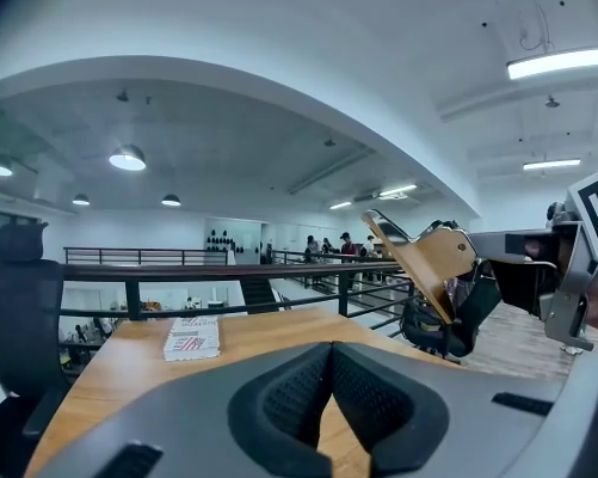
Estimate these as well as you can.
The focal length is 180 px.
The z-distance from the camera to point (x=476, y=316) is 1.00 m.
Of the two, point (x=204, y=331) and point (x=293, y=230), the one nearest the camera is point (x=204, y=331).
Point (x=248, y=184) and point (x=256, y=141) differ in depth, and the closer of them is point (x=256, y=141).
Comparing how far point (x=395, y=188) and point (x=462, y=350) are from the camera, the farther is point (x=395, y=188).
